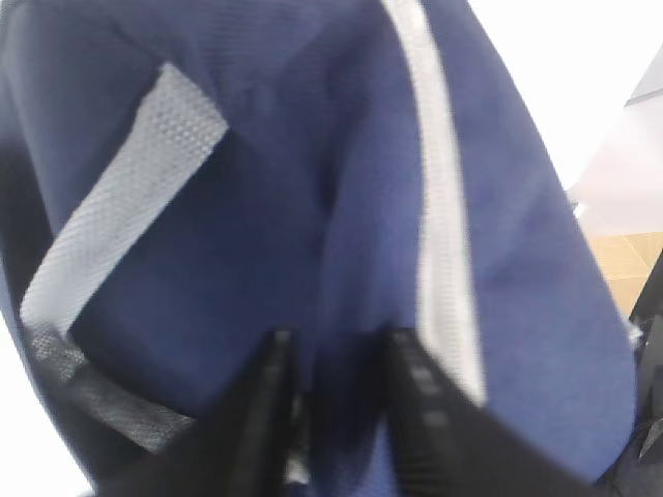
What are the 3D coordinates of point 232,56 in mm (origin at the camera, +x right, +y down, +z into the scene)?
(-21, -37, 109)

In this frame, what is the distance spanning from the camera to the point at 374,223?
11.0 centimetres

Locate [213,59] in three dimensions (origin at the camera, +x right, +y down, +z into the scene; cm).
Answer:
(-2.5, -3.7, 10.9)

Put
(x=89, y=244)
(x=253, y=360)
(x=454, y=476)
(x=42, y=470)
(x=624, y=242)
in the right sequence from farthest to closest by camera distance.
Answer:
1. (x=624, y=242)
2. (x=42, y=470)
3. (x=89, y=244)
4. (x=253, y=360)
5. (x=454, y=476)

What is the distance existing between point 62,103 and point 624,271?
65.14 inches

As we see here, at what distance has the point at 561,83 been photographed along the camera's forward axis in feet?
1.52

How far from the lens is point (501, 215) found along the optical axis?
0.462ft

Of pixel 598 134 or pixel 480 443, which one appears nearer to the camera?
pixel 480 443

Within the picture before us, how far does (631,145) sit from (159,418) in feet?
3.95

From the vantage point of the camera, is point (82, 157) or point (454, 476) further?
point (82, 157)

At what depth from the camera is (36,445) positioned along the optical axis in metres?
0.26

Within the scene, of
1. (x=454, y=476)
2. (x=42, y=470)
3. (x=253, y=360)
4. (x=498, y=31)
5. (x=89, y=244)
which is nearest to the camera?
(x=454, y=476)

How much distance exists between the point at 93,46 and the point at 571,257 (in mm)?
138

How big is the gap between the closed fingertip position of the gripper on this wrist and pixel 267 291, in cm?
2.8

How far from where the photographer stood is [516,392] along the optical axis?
14.5 centimetres

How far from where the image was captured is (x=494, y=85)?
13.7 centimetres

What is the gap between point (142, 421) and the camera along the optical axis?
0.458 ft

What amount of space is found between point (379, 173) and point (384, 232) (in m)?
0.01

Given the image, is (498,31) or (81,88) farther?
(498,31)

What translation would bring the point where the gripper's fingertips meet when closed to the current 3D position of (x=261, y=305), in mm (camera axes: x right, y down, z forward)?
(-20, -17, 7)

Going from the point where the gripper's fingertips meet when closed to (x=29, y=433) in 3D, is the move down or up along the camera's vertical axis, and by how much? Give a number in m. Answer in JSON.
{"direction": "down", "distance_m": 0.067}

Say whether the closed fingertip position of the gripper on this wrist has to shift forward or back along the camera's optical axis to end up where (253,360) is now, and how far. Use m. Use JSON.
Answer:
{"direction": "back", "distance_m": 0.021}

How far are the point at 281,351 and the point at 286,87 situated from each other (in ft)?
0.19

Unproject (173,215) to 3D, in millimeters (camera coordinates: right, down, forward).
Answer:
(-37, -4, 121)

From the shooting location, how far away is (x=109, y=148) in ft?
0.37

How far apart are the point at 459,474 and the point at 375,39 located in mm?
87

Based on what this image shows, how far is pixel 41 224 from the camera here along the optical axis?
135 millimetres
